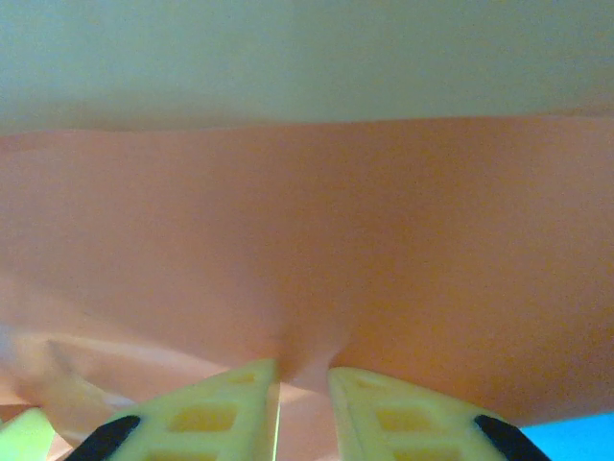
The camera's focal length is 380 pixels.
Question: Point (18, 417) is further than point (132, 85) by how much? Measure in centimetres. Tell me briefly.
Answer: About 10.5 cm further away.

Question: What distance separates point (217, 285) from the camera? Measure in centimetres. Tell me briefly.
Answer: Close to 8.8 cm.

Question: I'd like to know the distance between point (399, 190) and point (241, 111). Measure in centimetres. Tell me briefly.
Answer: approx 3.1 cm

Question: Find the depth of point (548, 363). Measure in centimetres. Tell me briefly.
Answer: Somewhere near 7.1 cm.

Question: What's the range from the camera to point (399, 190)? Measure in centimetres. Tell me briefly.
Answer: About 6.4 cm from the camera.

Question: Find the depth of point (241, 111). Measure in centimetres. Tell me briefly.
Answer: Point (241, 111) sits about 6.6 cm away.

